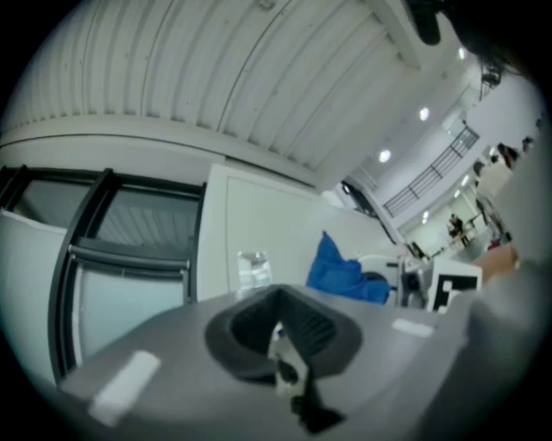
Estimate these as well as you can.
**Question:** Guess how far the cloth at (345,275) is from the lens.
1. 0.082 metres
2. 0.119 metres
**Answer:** 2. 0.119 metres

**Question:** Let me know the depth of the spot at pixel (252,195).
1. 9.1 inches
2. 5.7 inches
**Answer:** 1. 9.1 inches

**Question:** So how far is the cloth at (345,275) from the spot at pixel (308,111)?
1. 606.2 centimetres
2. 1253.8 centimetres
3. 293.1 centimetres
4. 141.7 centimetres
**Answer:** 4. 141.7 centimetres

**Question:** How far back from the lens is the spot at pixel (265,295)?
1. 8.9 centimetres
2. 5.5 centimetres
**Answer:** 1. 8.9 centimetres

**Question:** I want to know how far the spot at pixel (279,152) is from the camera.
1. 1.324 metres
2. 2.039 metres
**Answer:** 1. 1.324 metres

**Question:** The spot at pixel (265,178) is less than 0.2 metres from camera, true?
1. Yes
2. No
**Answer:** 2. No

